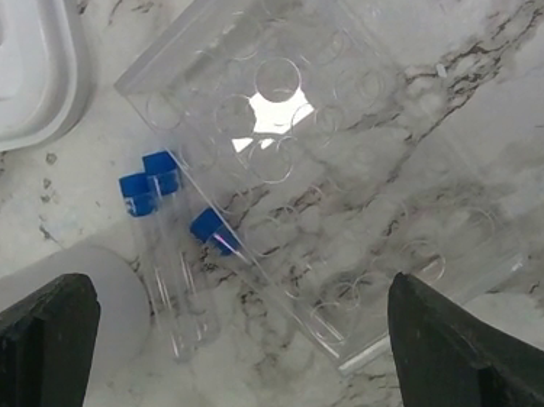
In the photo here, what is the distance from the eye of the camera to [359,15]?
0.742ft

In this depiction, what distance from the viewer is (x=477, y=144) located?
0.733ft

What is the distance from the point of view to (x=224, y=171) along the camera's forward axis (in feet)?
0.834

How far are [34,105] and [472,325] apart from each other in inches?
8.20

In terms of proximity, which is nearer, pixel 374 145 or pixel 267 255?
pixel 374 145

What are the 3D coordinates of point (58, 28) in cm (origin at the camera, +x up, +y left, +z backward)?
(7.1, 8.6, -25.2)

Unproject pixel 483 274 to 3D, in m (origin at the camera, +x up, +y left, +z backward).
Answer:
(-0.026, -0.078, -0.232)

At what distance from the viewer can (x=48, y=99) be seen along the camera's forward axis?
25.5cm

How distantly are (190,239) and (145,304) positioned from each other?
0.130ft

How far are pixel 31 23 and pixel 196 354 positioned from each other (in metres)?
0.155

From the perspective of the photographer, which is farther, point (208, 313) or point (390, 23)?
point (208, 313)

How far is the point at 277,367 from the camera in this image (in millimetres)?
266

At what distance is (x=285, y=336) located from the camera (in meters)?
0.262

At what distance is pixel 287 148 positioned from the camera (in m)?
0.244

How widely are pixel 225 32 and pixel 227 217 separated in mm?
73

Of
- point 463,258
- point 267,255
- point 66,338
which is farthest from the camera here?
point 267,255

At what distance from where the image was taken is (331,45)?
0.758 ft

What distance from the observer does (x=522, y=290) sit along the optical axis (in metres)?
0.229

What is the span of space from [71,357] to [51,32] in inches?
6.47

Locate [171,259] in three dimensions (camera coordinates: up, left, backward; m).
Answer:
(-0.024, 0.043, -0.270)

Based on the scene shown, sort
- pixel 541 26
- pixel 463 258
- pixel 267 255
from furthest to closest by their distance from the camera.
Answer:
1. pixel 267 255
2. pixel 463 258
3. pixel 541 26

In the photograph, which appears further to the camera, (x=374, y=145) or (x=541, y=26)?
(x=374, y=145)

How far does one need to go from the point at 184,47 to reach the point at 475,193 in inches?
4.88
